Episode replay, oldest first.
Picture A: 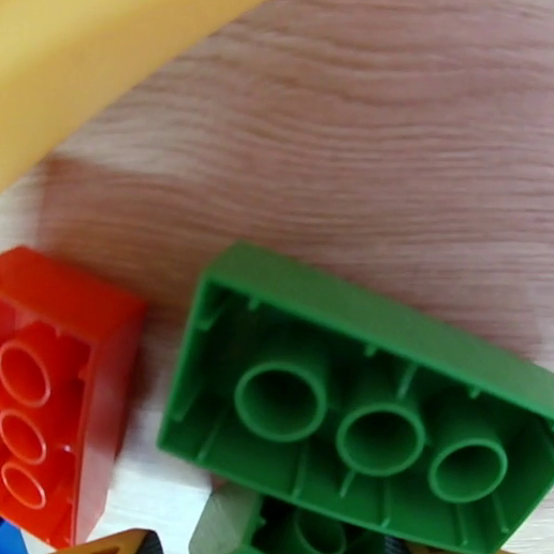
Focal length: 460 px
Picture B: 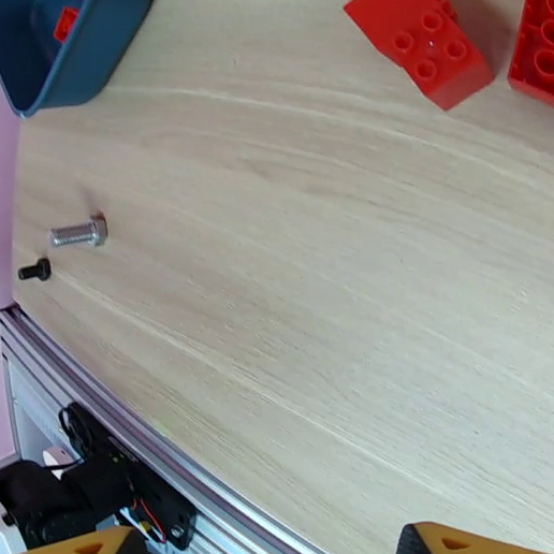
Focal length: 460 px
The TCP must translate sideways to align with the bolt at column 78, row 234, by 15.5 cm left.
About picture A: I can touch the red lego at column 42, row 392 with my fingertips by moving 4.3 cm left, 3.9 cm up and 0.4 cm forward.
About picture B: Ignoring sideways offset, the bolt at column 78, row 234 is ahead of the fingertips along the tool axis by 28.0 cm.
